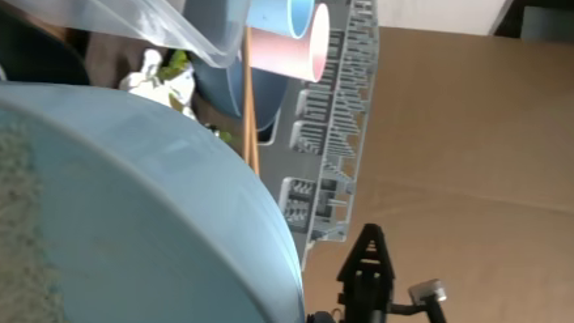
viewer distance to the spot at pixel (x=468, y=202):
104.6 cm
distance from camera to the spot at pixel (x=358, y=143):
97.4 cm
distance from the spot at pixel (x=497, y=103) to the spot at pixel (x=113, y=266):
110.4 cm
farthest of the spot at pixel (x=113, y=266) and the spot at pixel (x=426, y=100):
The spot at pixel (x=426, y=100)
